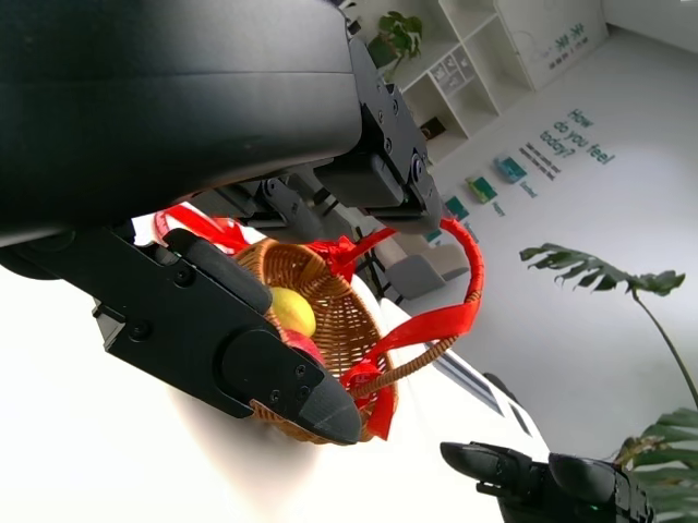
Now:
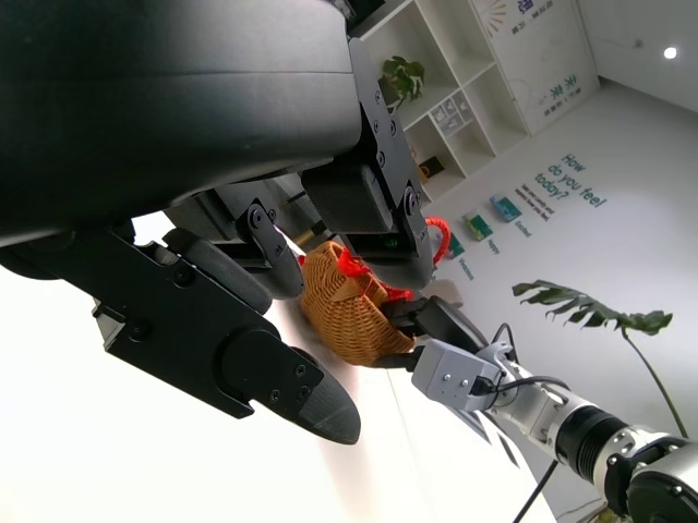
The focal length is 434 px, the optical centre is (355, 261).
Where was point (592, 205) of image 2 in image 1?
[600, 162]
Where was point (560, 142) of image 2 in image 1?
[565, 96]
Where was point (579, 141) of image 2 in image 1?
[586, 95]
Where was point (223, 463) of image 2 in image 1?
[228, 493]
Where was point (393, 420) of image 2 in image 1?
[407, 407]
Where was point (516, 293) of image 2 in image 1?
[523, 258]
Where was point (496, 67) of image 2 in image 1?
[498, 18]
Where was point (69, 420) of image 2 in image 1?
[42, 476]
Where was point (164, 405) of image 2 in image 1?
[158, 437]
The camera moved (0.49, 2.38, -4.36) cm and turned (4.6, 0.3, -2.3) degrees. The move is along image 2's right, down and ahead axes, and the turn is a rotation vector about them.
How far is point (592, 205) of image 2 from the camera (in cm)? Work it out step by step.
In image 1: (600, 162)
Lens distortion: small
Corrected for the turn = (600, 162) rotated by (-4.6, -0.3, 2.3) degrees = (597, 208)
Shift in x = 597 − 592 = 5 px, too small to triangulate
Depth by eye ≈ 310.4 cm
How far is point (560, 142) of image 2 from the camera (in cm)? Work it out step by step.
In image 1: (565, 96)
Lens distortion: small
Corrected for the turn = (565, 96) rotated by (-4.6, -0.3, 2.3) degrees = (562, 143)
Shift in x = 562 − 560 = 2 px, too small to triangulate
Depth by eye ≈ 360.1 cm
